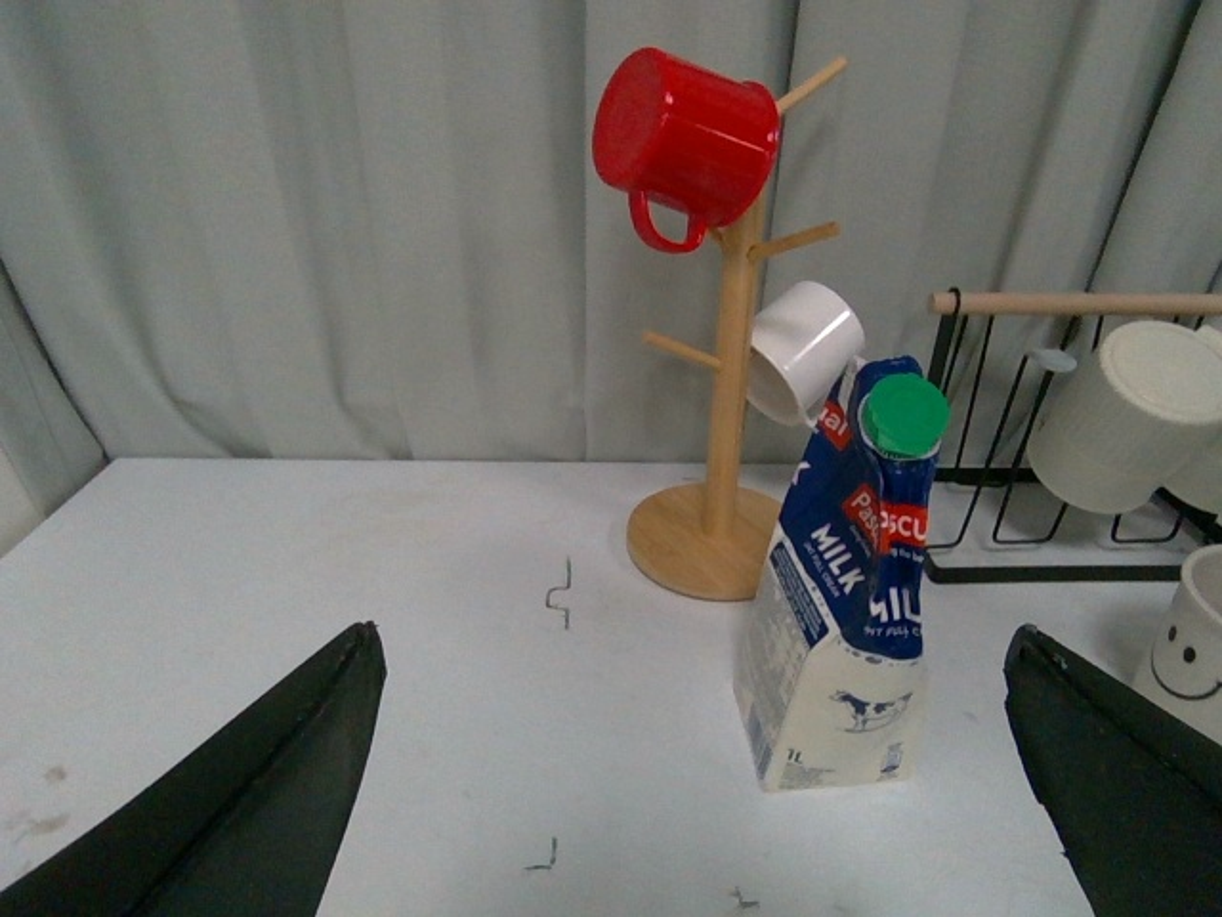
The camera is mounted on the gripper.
In terms of real-world dimensions, which object is larger, the cup or the green cap seen at [905, 415]?
the cup
To put the green cap seen at [905, 415] where the cup is, should it go right or left in the photo?
left
To get to the small white mug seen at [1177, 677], what vertical direction in the photo does the cup need to move in?
down
Taking the small white mug as the fixed target, in which direction, right or left, must the green cap seen at [905, 415] travel within the frame?
right
